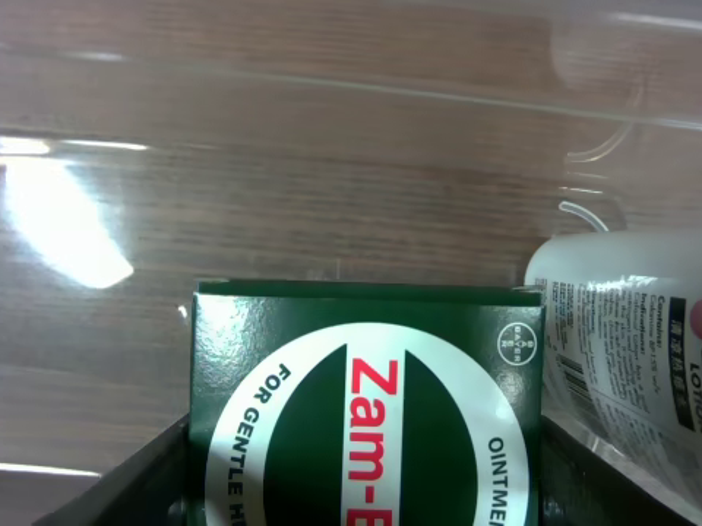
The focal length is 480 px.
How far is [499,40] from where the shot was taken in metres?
0.16

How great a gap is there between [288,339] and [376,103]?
0.349ft

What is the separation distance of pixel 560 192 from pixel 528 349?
0.10 m

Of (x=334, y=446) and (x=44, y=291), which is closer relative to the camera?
(x=334, y=446)

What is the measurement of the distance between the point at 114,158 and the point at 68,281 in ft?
0.15

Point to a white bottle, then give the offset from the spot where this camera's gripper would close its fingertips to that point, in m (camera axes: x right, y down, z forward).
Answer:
(673, 358), offset (0.052, -0.018, -0.014)

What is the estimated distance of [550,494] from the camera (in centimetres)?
7.6

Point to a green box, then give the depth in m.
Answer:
[369,367], 0.078 m

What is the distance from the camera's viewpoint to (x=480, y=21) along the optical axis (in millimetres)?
158

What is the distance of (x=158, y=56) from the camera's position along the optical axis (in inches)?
6.35

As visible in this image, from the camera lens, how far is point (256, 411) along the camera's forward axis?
0.08 m

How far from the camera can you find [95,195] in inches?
6.44

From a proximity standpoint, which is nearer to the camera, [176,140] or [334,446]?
[334,446]

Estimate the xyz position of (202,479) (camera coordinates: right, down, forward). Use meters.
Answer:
(-0.025, 0.036, 0.080)

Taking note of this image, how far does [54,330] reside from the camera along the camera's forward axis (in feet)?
0.54

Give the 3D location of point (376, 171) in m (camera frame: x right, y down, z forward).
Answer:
(0.009, -0.031, 0.160)

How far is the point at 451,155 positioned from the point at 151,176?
101mm

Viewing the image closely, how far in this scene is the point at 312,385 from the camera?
78 mm
